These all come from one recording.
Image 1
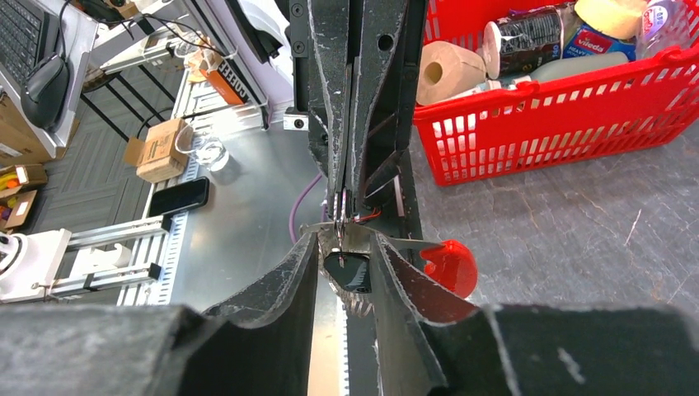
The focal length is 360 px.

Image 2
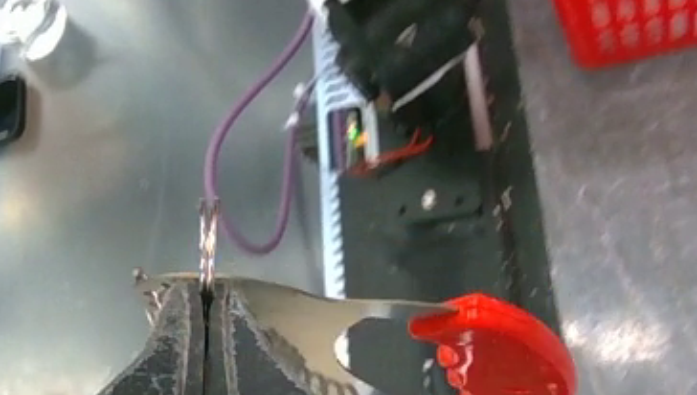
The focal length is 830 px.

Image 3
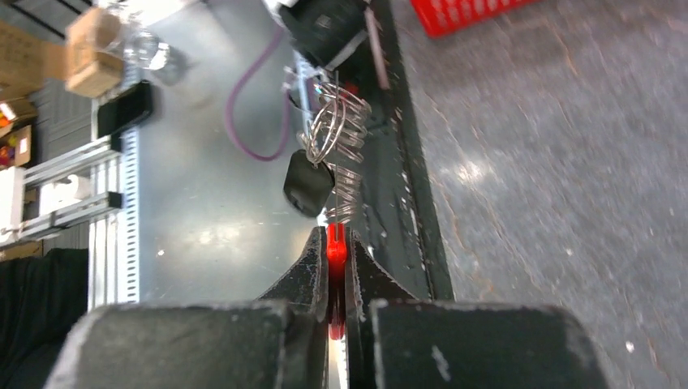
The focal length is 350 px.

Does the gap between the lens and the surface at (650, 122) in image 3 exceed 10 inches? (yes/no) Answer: yes
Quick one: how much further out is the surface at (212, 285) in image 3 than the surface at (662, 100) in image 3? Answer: 6.5 inches
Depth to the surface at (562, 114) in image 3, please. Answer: 15.2 inches
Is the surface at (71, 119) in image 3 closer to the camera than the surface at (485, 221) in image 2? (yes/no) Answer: no
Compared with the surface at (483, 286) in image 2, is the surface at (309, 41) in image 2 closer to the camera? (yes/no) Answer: no
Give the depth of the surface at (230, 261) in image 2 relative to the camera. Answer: 25.1 inches
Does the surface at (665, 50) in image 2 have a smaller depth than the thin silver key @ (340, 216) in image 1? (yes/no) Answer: no
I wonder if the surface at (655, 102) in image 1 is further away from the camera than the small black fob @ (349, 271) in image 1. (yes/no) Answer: yes
